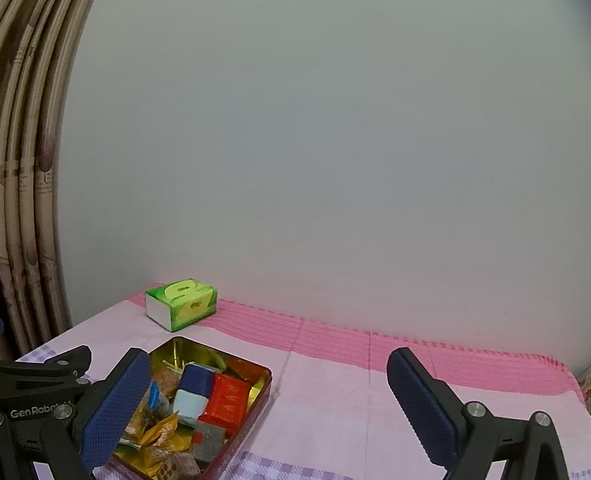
Prompt: Estimate depth: point (438, 228). (in m) Reply in plain English.
Response: The camera sees point (438, 228) at a depth of 0.550 m.

Prompt: What's the range from the camera to point (144, 118)? (in m) Reply in plain English.
Response: The camera is separated from point (144, 118) by 0.639 m.

Prompt: Given point (118, 216) and point (248, 461), return the one closer to the camera. Reply in plain English.
Response: Looking at point (118, 216) and point (248, 461), the camera sits closer to point (248, 461).

Prompt: Let me check the distance from point (248, 461) to point (438, 228). (in m) Reply in plain English.
Response: The 3D distance between point (248, 461) and point (438, 228) comes to 0.545 m.

